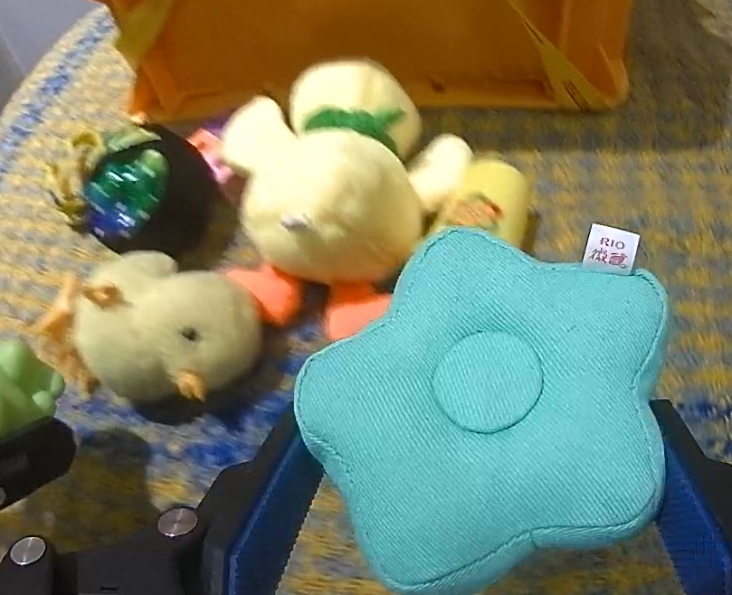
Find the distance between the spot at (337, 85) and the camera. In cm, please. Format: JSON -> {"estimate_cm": 23.8}
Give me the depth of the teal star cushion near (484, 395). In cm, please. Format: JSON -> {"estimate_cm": 9.7}
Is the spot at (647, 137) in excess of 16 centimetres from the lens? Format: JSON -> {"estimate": true}
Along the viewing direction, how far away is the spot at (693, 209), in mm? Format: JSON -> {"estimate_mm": 230}
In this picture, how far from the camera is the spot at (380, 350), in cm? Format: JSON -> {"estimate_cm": 10.7}
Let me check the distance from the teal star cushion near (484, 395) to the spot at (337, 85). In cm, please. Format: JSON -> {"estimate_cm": 18.5}
